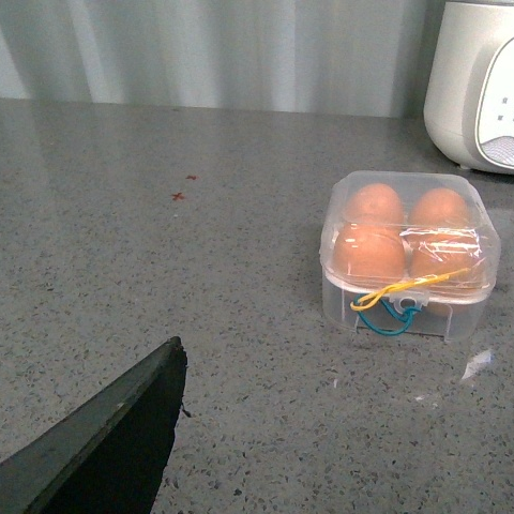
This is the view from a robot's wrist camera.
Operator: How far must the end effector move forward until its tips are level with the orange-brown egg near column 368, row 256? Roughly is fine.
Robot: 12 cm or so.
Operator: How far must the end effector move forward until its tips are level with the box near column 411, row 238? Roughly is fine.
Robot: 14 cm or so.
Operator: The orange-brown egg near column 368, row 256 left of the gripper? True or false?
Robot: False
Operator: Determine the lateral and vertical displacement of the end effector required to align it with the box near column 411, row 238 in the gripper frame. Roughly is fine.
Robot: In the gripper's frame, pointing the fingers straight at the box near column 411, row 238 calls for a shift of 4 cm to the right and 4 cm down.
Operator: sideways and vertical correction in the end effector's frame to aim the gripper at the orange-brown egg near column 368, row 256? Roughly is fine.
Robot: Go 2 cm to the right and 4 cm down.
